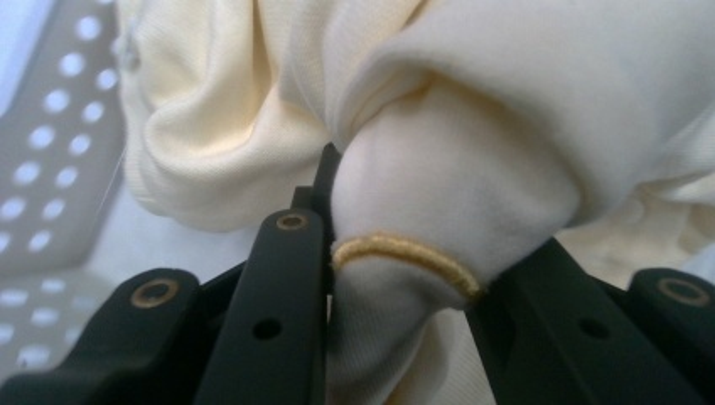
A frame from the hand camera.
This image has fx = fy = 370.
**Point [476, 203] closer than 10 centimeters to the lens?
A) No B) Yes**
B)

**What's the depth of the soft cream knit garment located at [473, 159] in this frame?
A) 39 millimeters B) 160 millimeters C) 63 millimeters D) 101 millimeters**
C)

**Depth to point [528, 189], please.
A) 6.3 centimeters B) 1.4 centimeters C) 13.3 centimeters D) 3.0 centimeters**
A)

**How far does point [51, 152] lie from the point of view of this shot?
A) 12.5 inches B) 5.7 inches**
B)

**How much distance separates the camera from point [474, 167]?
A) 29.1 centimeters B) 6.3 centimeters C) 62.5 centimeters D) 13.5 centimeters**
B)

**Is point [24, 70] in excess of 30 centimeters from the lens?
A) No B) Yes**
A)

